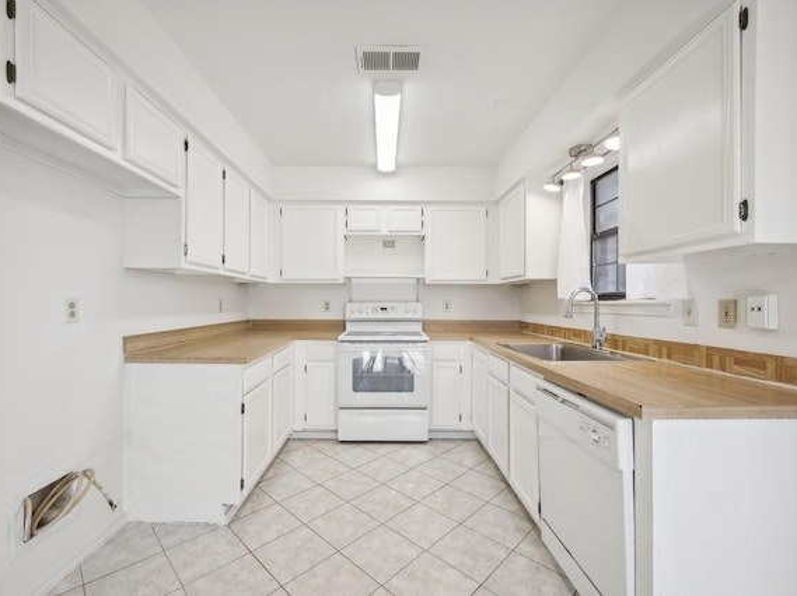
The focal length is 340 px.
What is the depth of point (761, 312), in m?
1.150
